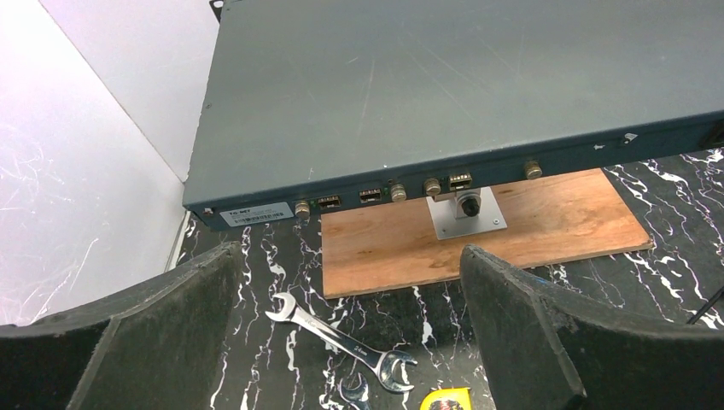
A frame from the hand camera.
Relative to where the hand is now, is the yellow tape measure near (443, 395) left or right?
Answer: right
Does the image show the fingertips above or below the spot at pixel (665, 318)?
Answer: Above.
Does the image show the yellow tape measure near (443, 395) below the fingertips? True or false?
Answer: True.
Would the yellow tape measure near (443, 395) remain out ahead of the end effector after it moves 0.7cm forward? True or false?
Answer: True.
